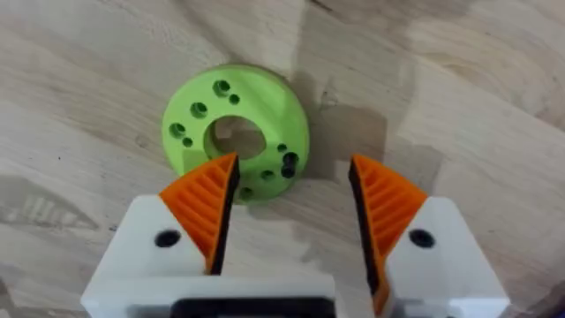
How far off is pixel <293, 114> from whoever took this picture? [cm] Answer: Pixel <293, 114> sits about 18.5cm away.
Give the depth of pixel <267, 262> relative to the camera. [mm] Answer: Somewhere near 258mm.
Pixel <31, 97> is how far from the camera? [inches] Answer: Maybe 8.2in.
